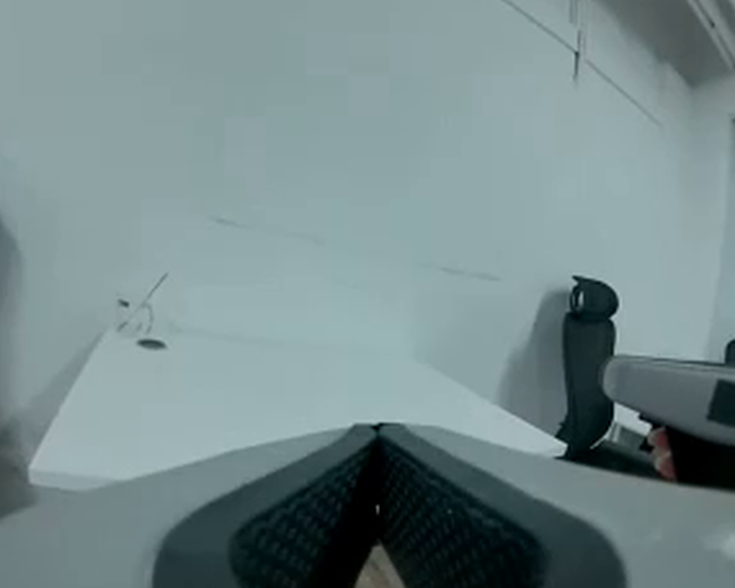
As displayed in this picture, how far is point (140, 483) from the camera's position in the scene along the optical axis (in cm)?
7.6

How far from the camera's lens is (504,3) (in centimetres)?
122.9

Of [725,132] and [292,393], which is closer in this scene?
[292,393]

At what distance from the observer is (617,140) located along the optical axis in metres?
1.65

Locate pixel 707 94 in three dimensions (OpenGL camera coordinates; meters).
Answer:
(2.410, 1.333, -1.945)

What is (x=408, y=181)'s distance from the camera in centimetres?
117.8

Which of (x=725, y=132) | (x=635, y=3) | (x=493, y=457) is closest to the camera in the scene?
(x=493, y=457)

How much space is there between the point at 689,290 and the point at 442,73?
7.360ft

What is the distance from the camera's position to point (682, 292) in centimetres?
214.6

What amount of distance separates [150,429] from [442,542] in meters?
0.56

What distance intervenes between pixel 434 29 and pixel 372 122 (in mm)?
437

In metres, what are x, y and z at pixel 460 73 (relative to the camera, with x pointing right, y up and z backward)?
(0.322, 0.765, -1.194)

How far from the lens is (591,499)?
0.227ft

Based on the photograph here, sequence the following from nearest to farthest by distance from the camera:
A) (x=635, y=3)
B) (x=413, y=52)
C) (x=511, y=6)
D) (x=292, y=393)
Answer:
(x=292, y=393)
(x=413, y=52)
(x=511, y=6)
(x=635, y=3)

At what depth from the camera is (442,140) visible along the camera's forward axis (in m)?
1.20

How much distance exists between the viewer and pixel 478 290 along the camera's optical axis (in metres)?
1.37

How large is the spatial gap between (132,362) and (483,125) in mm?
1278

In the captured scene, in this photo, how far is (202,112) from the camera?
0.90 metres

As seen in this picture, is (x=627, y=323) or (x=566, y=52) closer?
(x=566, y=52)

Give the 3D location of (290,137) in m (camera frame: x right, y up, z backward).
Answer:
(-0.217, 0.424, -1.002)

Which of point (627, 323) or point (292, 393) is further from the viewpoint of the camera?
point (627, 323)

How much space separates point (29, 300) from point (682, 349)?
125.67 inches

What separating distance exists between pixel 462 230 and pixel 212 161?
0.83 meters
